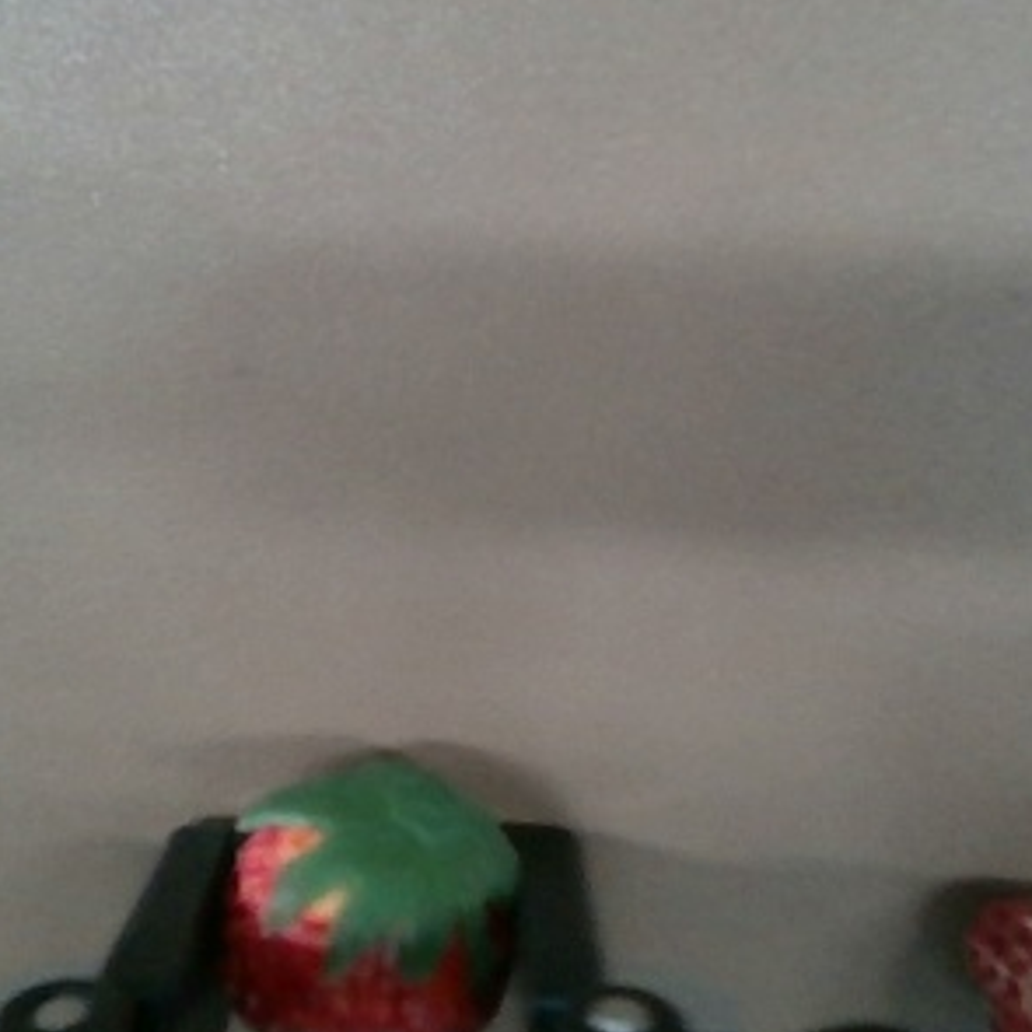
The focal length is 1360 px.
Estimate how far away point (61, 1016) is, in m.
0.117
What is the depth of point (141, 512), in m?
0.150
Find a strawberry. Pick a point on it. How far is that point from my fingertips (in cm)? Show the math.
Where the fingertips would meet: pixel (378, 911), depth: about 16.4 cm
Strawberry: pixel (369, 911), depth: about 13.4 cm
Forward = object depth - fingertip depth = 13.4 - 16.4 = -3.0 cm
Right of the fingertips: about 0.1 cm
Down from the fingertips: about -1.1 cm
Distance = sqrt(forward^2 + right^2 + down^2) = sqrt((-3.0)^2 + 0.1^2 + (-1.1)^2) = 3.2 cm
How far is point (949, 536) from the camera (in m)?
0.145
